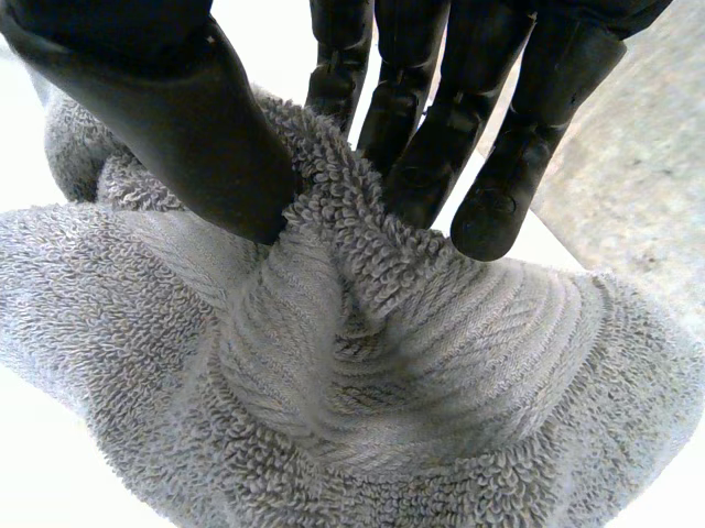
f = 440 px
Operator: If you measured from the camera, would pixel (676,493) or pixel (605,262) be closer?
Robot: Pixel (676,493) is closer.
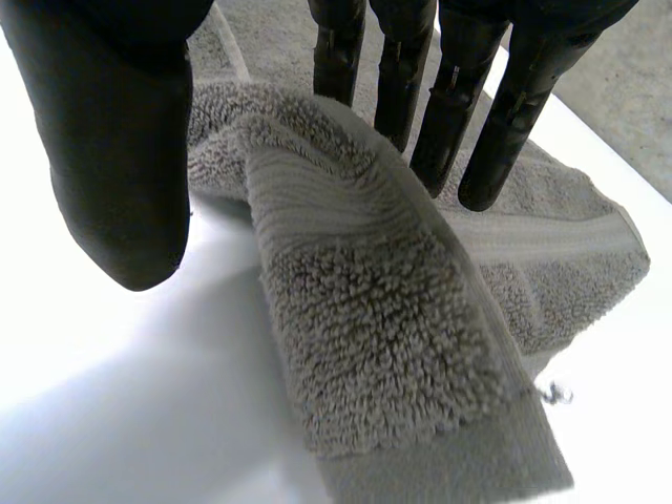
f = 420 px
Operator: If you measured from the camera, would pixel (125,421) or pixel (580,340) be closer?
Robot: Pixel (125,421) is closer.
